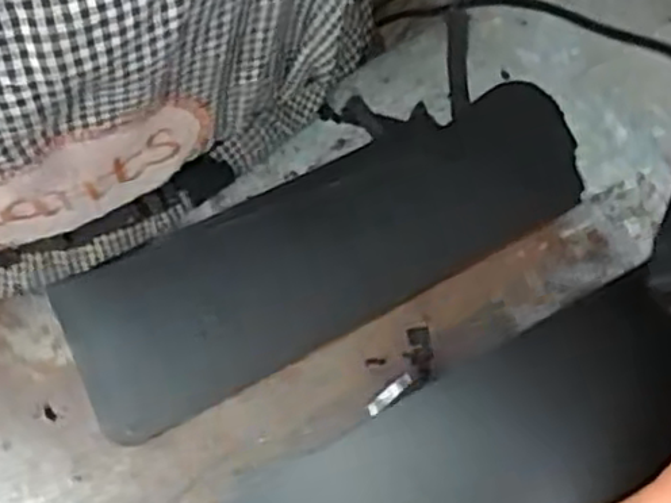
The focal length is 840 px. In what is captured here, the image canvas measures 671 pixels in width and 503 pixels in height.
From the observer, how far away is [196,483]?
39.1 cm

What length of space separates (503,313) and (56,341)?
0.22 m

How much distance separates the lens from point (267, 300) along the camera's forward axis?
0.41m

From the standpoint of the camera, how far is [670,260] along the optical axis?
25.1 cm

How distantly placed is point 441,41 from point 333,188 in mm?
98

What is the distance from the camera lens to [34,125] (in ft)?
0.77

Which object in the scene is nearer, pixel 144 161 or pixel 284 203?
pixel 144 161

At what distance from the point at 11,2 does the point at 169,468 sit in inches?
9.89

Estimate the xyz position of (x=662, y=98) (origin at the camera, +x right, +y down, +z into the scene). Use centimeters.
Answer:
(16.8, -7.9, 43.0)

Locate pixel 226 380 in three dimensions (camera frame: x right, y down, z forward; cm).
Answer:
(-5.2, 6.2, 40.2)

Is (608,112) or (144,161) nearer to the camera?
(144,161)

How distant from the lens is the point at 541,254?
0.41 meters

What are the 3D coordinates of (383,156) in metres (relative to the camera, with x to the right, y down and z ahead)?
(0.025, -0.049, 0.430)

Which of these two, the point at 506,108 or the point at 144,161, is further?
the point at 506,108

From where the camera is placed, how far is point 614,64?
436 millimetres

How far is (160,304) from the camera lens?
1.340 feet

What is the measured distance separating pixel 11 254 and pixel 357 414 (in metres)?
0.17

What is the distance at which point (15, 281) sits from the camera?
15.11 inches

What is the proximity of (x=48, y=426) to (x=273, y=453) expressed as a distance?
108mm

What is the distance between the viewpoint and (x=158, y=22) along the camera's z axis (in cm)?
22.5

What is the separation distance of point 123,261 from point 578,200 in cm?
22.8
